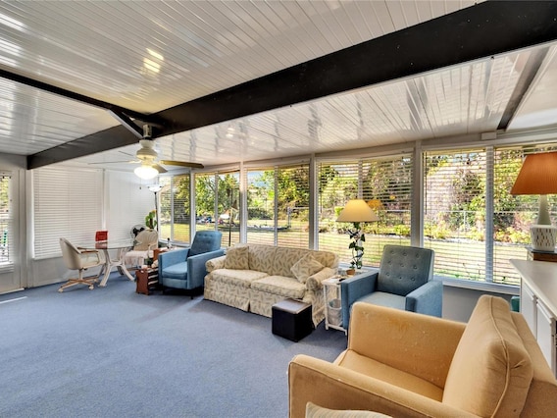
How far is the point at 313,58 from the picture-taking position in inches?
63.2

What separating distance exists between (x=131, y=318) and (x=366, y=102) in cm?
366

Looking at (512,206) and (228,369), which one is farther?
(512,206)

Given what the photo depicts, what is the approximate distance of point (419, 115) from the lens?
2.53 metres

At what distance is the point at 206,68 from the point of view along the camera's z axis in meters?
1.69

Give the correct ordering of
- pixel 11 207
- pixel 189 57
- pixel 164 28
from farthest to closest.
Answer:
pixel 11 207 > pixel 189 57 > pixel 164 28

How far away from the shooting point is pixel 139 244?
221 inches

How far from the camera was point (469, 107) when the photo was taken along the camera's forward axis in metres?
2.34

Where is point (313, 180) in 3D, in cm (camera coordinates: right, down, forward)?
(55, -47, 439)

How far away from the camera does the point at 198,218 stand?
596 centimetres

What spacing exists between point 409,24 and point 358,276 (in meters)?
2.39

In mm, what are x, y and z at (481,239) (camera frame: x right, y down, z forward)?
(2360, 361, 3286)

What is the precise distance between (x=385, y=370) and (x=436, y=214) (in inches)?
97.7

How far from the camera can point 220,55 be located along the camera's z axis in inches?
61.0

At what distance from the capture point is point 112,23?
1.25 meters

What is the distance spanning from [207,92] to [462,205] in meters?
3.16

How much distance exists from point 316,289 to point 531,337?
2237 mm

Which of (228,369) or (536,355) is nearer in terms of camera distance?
(536,355)

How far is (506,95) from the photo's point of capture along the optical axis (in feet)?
6.83

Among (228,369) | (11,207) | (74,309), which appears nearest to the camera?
(228,369)

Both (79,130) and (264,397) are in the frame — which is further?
(79,130)

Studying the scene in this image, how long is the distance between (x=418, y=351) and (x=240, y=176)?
13.7 feet

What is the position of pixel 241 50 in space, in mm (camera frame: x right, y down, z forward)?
(-209, -885, 1506)
